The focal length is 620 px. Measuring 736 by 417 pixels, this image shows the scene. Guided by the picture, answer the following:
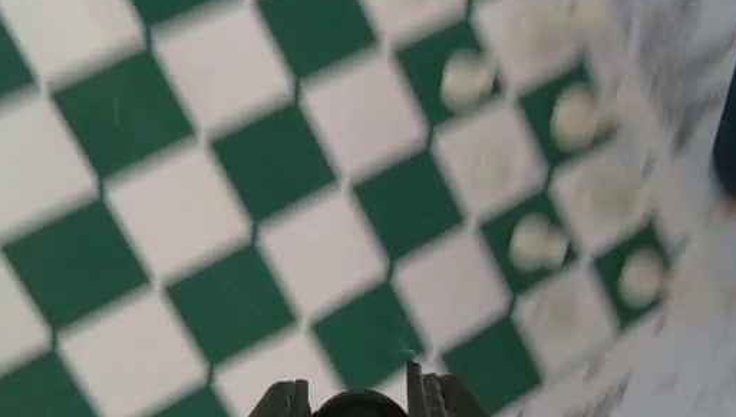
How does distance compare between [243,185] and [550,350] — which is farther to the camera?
[550,350]

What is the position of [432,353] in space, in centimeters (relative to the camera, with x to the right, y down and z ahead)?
(2.5, 5.5, 23.8)

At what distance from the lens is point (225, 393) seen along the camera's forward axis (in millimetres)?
217

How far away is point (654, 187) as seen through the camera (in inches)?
10.26

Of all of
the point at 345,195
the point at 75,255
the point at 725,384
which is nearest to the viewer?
the point at 75,255

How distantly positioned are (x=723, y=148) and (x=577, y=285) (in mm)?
88

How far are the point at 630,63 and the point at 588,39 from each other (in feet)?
0.072

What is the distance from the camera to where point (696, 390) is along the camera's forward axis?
273mm

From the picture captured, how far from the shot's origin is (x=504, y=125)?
9.44 inches

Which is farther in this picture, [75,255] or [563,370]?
[563,370]

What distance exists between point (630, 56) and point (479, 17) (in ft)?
0.226

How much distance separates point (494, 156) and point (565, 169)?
0.032m

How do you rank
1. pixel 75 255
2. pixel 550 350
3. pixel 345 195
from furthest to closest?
1. pixel 550 350
2. pixel 345 195
3. pixel 75 255

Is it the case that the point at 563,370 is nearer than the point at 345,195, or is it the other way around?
the point at 345,195

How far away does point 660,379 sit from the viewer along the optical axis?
26.8 centimetres

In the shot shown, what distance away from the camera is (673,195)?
263 mm

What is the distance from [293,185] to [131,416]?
0.317 feet

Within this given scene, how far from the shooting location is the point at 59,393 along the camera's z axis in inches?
7.98

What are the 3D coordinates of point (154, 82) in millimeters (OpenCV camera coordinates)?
(-72, -42, 204)

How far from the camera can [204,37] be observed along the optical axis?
8.16 inches

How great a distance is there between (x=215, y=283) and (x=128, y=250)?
31mm

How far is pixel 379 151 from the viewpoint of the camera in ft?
0.744

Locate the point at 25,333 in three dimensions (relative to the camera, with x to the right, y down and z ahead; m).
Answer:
(-0.112, 0.041, 0.199)
